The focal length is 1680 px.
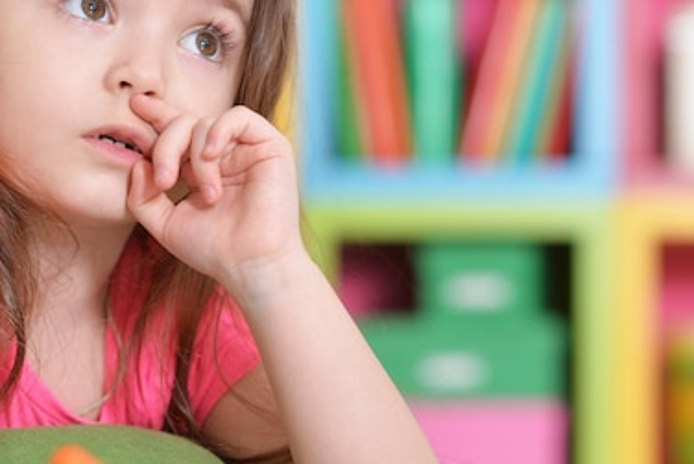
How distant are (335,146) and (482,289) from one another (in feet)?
0.92

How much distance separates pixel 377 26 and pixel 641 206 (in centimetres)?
43

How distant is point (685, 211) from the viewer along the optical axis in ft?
7.40

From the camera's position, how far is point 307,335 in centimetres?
95

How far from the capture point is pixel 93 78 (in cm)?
99

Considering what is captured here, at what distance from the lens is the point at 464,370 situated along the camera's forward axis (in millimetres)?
2238

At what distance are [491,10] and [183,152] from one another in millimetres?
1647

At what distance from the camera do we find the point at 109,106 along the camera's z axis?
986 millimetres

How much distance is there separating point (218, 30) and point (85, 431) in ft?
0.92

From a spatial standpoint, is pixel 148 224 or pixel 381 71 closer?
pixel 148 224

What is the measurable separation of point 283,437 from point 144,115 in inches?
9.3

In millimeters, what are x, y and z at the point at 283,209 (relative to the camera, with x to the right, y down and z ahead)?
(-37, -13, 980)

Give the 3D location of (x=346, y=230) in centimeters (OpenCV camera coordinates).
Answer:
(0, 0, 225)

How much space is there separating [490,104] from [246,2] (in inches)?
48.4

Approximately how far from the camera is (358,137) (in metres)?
2.29

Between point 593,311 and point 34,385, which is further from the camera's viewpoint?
point 593,311

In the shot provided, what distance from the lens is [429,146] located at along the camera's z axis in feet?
7.50

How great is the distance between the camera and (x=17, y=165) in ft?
3.30

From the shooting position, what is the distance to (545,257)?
90.7 inches

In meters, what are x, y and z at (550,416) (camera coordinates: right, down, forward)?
(0.27, 0.25, 2.24)

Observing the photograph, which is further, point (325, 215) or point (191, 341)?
point (325, 215)
